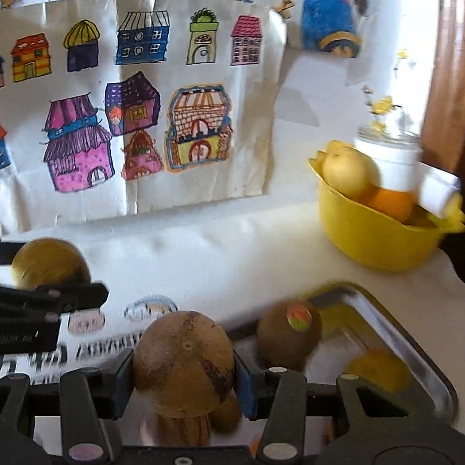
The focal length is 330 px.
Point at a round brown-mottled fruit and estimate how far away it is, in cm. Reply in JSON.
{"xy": [183, 358], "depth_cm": 11.7}
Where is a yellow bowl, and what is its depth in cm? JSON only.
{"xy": [373, 238], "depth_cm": 31.8}
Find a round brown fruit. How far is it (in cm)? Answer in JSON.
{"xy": [289, 332], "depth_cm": 25.5}
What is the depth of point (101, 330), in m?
0.316
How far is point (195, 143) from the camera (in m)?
0.367
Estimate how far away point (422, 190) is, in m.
0.321
